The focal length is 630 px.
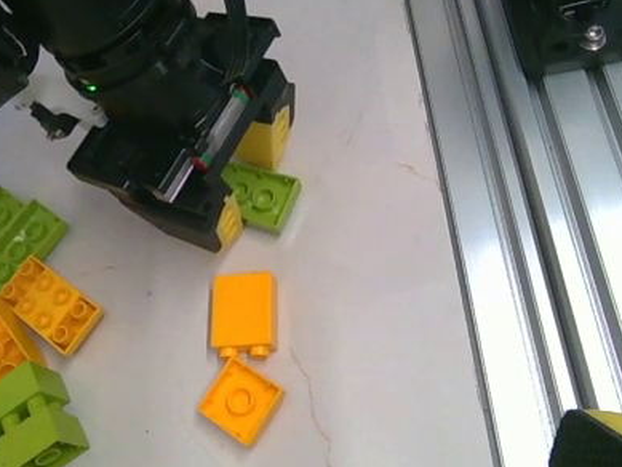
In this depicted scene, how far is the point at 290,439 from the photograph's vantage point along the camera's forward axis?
303mm

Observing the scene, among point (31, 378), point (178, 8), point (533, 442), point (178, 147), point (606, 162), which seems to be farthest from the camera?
point (606, 162)

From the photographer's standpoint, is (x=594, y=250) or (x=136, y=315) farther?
(x=136, y=315)

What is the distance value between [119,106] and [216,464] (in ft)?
0.577

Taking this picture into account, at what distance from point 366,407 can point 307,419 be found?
29mm

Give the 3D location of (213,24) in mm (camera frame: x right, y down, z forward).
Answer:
(-46, -98, 288)

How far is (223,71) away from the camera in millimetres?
268

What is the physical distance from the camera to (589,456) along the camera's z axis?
0.092 metres

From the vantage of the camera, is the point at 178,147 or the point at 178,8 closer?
the point at 178,8

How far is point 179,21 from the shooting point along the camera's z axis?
239 mm

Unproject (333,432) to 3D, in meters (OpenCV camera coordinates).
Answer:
(0.010, 0.093, 0.302)

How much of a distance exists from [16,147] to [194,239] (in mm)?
193

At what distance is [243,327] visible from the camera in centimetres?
31.6

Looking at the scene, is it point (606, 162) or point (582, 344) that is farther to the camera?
point (606, 162)

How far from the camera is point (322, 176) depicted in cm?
36.1

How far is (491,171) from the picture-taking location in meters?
0.345

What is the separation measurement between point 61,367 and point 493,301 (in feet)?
0.760

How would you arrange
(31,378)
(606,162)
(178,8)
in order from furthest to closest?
(606,162) > (31,378) > (178,8)

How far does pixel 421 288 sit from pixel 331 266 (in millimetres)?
47

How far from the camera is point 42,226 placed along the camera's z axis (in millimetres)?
371

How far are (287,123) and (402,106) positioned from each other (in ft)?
0.248

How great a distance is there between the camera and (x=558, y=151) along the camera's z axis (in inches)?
13.52

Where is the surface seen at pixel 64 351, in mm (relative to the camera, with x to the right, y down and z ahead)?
(-133, 64, 328)
